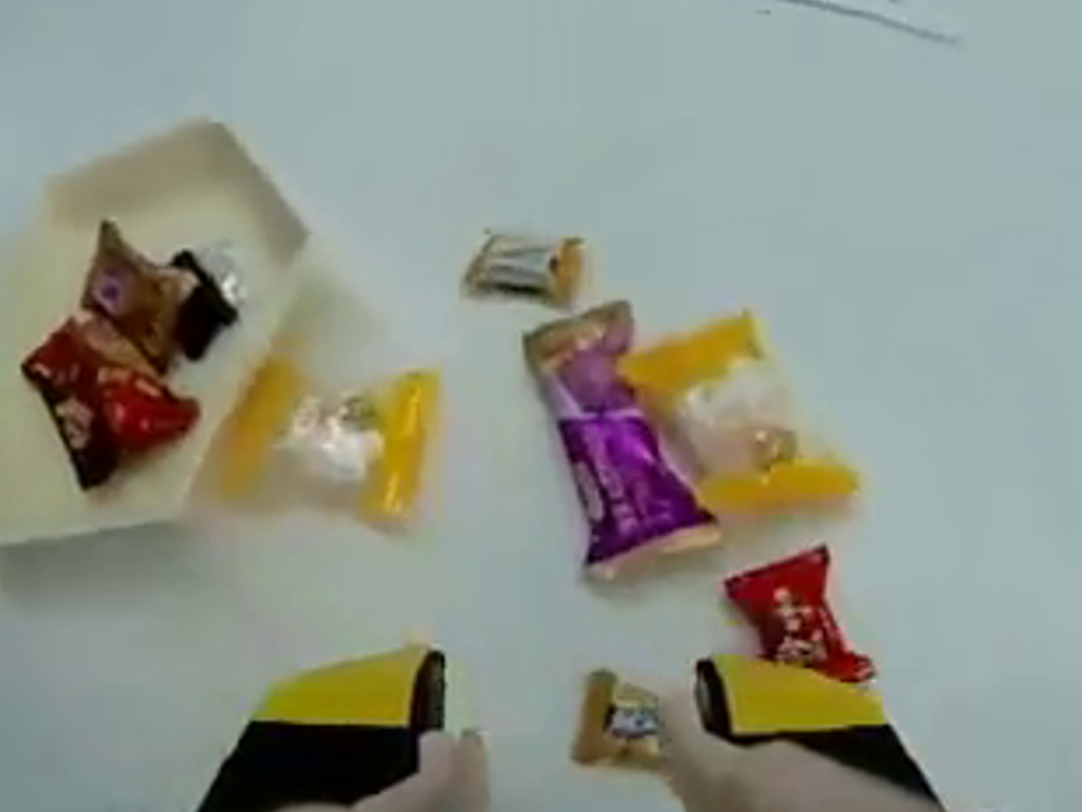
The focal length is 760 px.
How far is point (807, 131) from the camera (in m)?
0.29
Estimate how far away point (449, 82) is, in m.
0.34
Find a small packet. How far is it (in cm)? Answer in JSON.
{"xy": [523, 264], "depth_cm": 26.5}
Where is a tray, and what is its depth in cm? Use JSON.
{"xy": [5, 460], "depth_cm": 26.4}
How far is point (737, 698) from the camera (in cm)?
9.6
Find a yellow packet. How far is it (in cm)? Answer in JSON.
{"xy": [344, 439], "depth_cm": 23.0}
